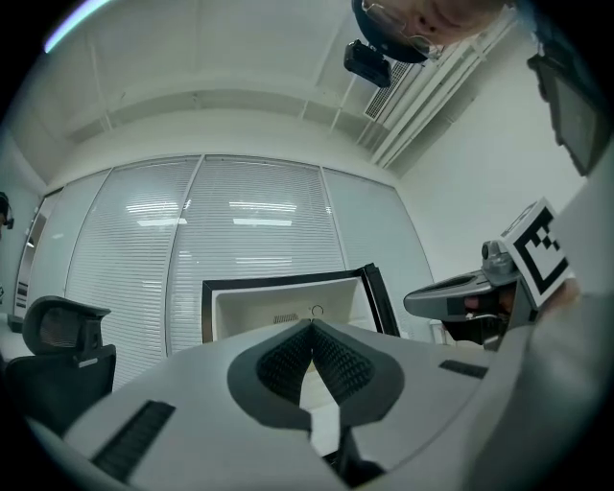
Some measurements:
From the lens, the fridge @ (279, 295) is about 15 in away.
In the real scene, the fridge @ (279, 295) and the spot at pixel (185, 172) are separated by 51 in, point to point.
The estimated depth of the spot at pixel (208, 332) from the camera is 9 in.
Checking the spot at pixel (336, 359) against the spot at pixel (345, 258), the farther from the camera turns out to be the spot at pixel (345, 258).
